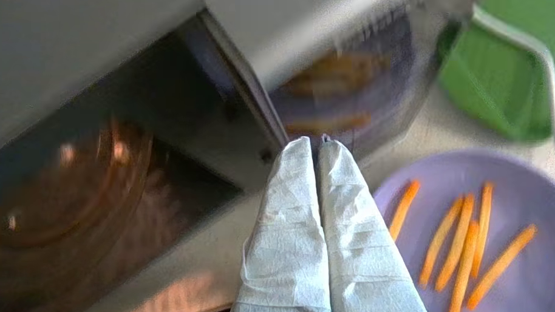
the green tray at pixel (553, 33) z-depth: 35.2 cm
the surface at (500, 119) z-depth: 34.0 cm
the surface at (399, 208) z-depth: 34.1 cm
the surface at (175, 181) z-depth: 33.3 cm
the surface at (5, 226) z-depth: 34.1 cm
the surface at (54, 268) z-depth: 33.2 cm
